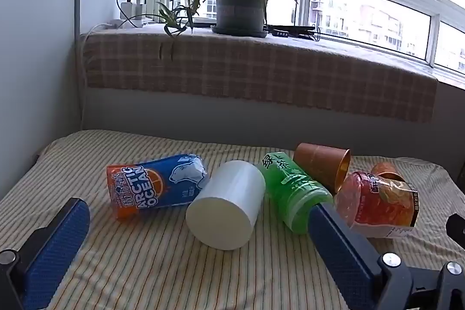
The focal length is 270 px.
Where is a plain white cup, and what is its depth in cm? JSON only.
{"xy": [222, 215], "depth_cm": 25.5}
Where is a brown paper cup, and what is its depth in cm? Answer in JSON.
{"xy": [325, 164], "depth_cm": 35.9}
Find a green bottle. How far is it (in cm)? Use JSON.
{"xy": [294, 192], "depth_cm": 28.6}
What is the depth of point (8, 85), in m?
0.373
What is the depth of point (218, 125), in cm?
60.1
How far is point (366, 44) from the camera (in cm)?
115.1
